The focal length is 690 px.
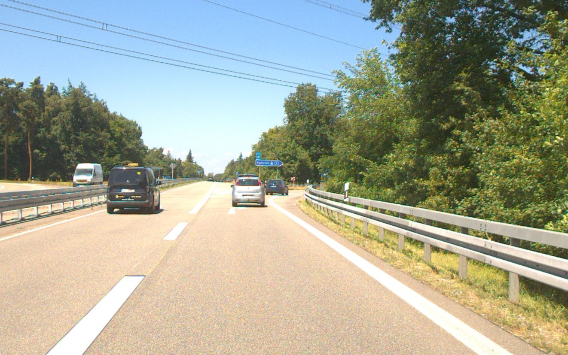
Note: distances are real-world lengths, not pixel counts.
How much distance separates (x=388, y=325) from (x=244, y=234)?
36.1ft

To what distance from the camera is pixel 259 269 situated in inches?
452

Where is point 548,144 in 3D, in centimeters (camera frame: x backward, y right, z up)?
(-997, 372, 45)

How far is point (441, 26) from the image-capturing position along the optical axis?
2359 centimetres

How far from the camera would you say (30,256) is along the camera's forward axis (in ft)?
41.9

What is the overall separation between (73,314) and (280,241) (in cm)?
891

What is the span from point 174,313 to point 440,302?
331 cm

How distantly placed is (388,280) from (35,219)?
1564 centimetres

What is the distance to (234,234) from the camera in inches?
708

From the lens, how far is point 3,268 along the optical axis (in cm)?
1120

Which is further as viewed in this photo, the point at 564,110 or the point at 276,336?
the point at 564,110

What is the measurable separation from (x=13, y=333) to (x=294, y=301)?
11.1ft

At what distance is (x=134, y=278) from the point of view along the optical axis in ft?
34.7

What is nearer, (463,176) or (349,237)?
(349,237)

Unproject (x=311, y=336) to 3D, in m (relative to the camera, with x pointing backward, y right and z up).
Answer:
(-6.65, 0.26, -1.45)

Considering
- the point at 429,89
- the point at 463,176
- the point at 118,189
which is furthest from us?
the point at 118,189

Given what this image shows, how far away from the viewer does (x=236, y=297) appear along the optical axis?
8836mm

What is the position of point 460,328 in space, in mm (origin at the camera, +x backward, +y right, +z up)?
(-7214, 1806, -1472)

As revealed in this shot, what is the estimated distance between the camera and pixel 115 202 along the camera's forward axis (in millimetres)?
25225

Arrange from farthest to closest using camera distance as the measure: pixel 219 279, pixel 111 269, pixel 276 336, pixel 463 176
pixel 463 176, pixel 111 269, pixel 219 279, pixel 276 336

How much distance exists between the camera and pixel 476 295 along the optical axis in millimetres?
9365

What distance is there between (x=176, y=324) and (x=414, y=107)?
51.5ft

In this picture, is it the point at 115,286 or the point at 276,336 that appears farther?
the point at 115,286
